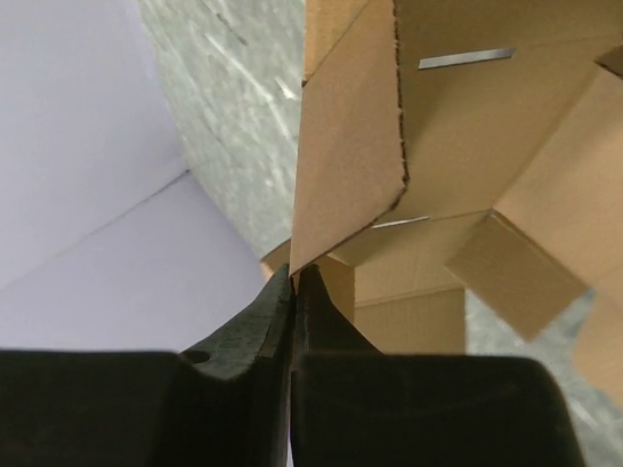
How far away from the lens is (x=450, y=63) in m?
0.120

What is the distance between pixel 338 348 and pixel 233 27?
343 mm

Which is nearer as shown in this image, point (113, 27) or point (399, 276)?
point (399, 276)

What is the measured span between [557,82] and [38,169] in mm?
708

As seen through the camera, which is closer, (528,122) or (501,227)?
(528,122)

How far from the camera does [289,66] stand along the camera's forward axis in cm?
32.2

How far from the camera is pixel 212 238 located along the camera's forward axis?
0.864 meters

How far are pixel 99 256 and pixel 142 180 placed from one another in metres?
0.160

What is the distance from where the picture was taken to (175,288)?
2.702 feet

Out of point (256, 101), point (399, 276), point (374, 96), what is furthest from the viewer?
point (256, 101)

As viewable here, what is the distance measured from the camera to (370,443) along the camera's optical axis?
0.030m

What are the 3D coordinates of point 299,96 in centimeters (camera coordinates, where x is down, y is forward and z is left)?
(-10.4, 33.6, 0.9)

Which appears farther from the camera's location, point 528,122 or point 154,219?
point 154,219

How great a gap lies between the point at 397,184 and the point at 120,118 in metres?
0.703

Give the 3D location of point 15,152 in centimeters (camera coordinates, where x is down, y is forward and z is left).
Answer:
(-11.0, 60.5, 40.4)

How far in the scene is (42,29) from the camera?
1.641 ft

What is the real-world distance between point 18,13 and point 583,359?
59.5 cm

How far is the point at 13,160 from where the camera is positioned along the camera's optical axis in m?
0.612

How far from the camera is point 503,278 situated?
220 millimetres

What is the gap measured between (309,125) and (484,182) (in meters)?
0.091

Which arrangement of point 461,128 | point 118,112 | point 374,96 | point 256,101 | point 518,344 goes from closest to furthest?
point 374,96
point 461,128
point 518,344
point 256,101
point 118,112

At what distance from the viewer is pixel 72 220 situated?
79.7 cm

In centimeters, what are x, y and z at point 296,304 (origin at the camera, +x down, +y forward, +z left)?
(1.7, 11.0, 0.4)
